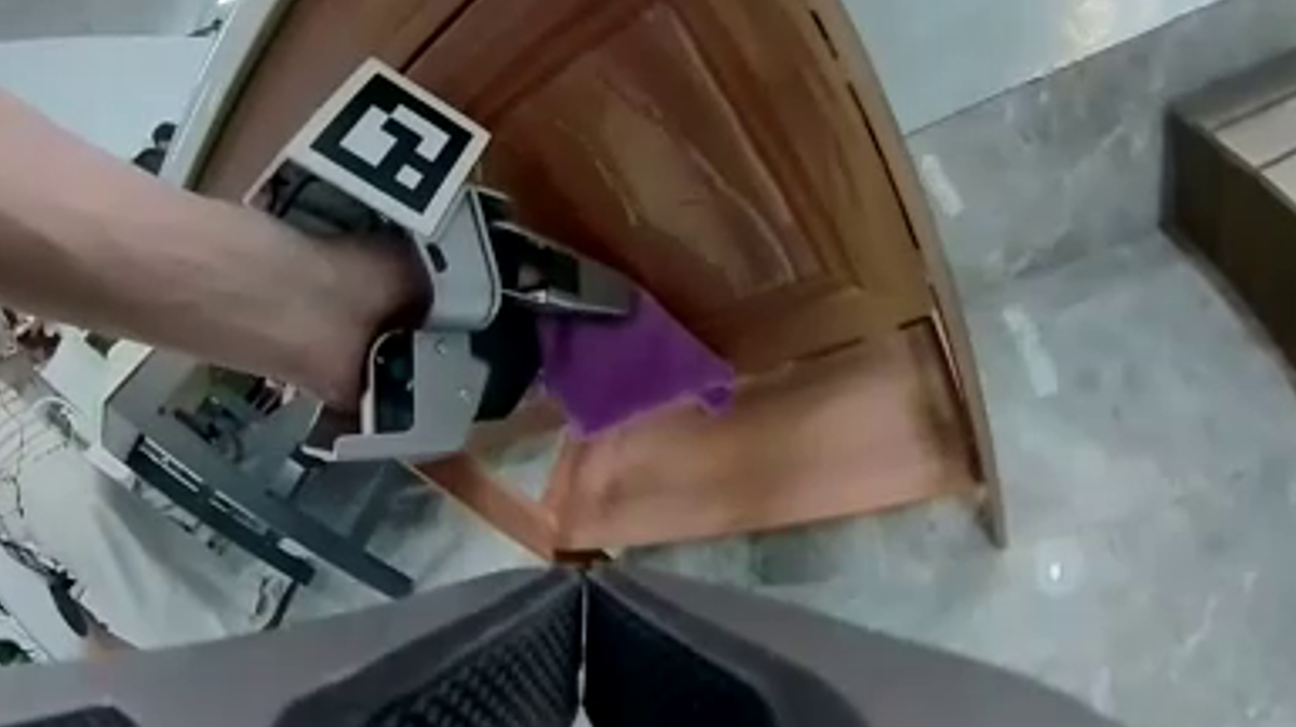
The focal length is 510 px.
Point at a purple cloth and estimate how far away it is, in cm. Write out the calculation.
Position in the image: (614, 371)
Opposite edges: (543, 380), (701, 347)
Apparent size = sqrt((701 - 543)**2 + (380 - 347)**2) = 161 px
Actual size ~ 9.6 cm
Depth = focal length * actual size / apparent size = 510 * 9.6 / 161 = 30.4 cm
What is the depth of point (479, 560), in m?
1.041
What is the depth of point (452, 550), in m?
1.116
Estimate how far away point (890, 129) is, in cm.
21.6
